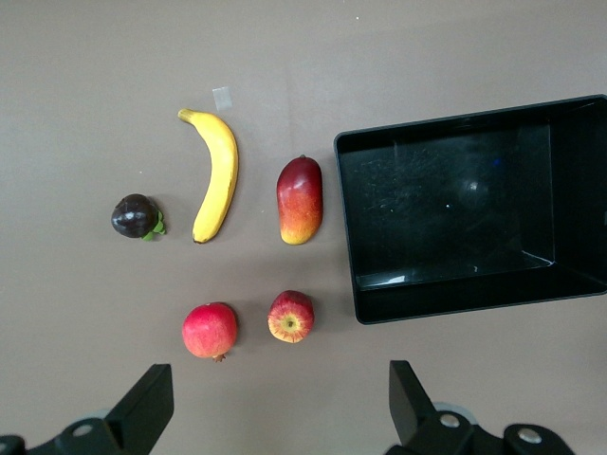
Cutting away the image from the bottom up, is the banana gone before the evenly red round fruit at (210, 331)? Answer: no
Moving sideways, through which edge could the evenly red round fruit at (210, 331) leave the frame after the shorter trip: right or left? Answer: left
If a level laser beam moves upward across the image from its bottom, which of the evenly red round fruit at (210, 331) or the banana does it cross first? Answer: the evenly red round fruit
